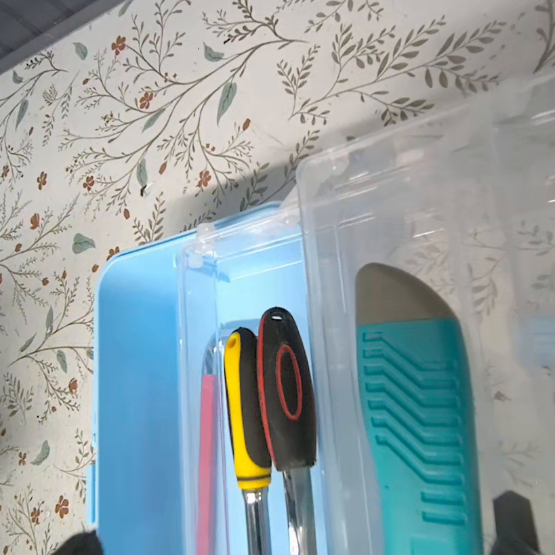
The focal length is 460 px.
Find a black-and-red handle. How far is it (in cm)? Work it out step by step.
Location: (287, 410)
Opposite edges: (277, 307), (294, 468)
Apparent span = √((294 − 277)² + (468 − 307)²) = 162 px
True span ≈ 6.6 cm
Depth = focal length × true span / apparent span = 460 × 6.6 / 162 = 18.7 cm
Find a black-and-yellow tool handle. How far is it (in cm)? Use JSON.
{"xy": [251, 455], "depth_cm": 19.9}
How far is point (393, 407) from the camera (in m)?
0.139
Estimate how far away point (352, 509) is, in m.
0.157
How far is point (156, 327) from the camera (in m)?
0.324
